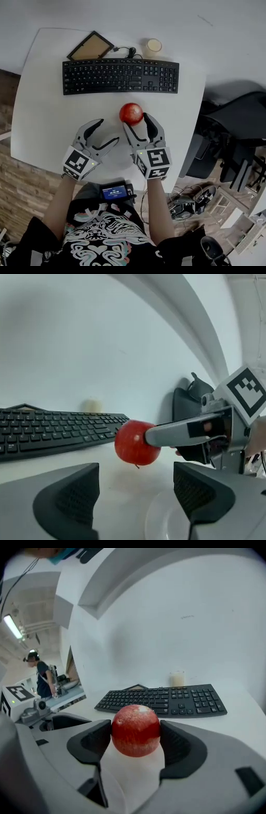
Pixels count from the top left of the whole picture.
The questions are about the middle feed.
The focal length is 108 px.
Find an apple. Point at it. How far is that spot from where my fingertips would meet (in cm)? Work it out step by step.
Where the fingertips would meet: pixel (146, 461), depth ~ 11.0 cm
Apple: pixel (136, 442), depth ~ 14.6 cm
Forward = object depth - fingertip depth = 14.6 - 11.0 = 3.6 cm
Right of the fingertips ~ -1.1 cm
Down from the fingertips ~ -1.1 cm
Distance = sqrt(forward**2 + right**2 + down**2) = sqrt(3.6**2 + (-1.1)**2 + (-1.1)**2) = 3.9 cm
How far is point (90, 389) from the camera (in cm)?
38.5
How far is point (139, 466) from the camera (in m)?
0.213
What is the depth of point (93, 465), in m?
0.079
